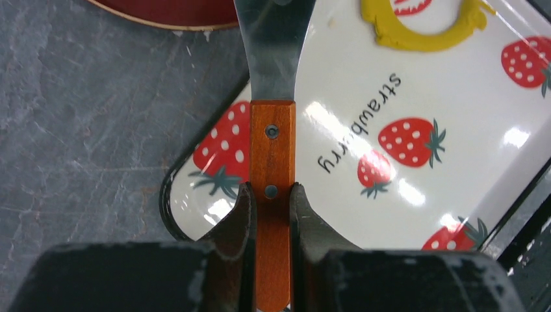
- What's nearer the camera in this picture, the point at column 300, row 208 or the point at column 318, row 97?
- the point at column 300, row 208
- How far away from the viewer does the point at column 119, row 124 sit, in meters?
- 0.243 m
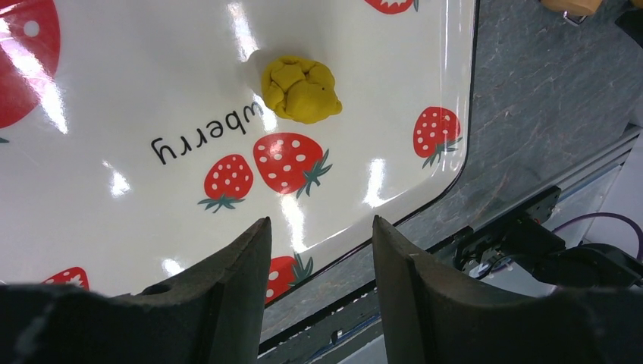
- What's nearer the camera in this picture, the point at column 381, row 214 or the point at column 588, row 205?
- the point at column 381, row 214
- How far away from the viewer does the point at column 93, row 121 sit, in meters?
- 0.161 m
